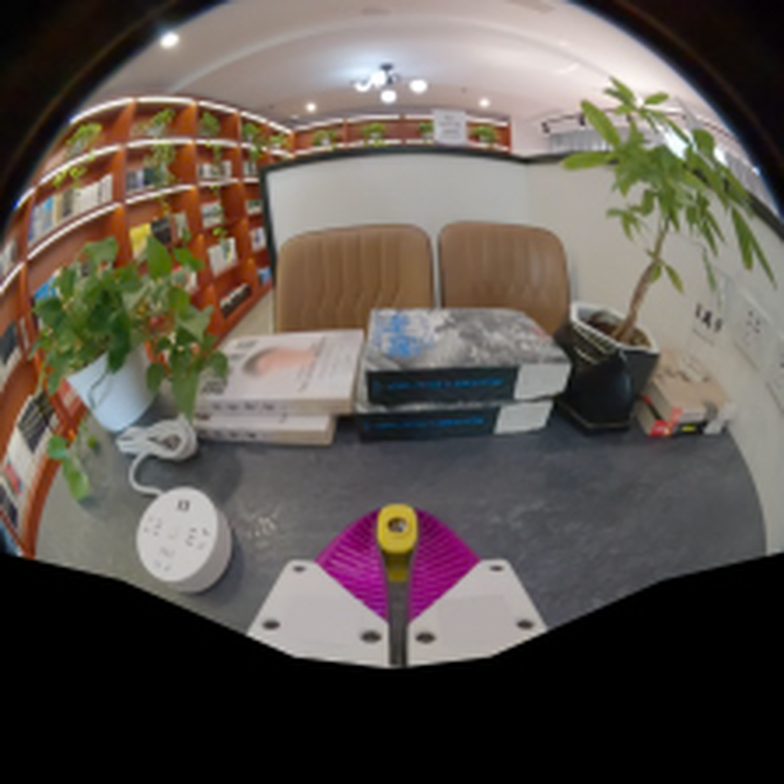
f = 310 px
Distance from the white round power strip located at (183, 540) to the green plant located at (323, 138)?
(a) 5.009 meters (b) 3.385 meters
(a)
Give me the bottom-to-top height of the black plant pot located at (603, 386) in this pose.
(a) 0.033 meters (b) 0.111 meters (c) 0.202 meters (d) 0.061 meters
(b)
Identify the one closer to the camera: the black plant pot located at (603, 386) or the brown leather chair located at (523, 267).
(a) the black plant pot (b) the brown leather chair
(a)
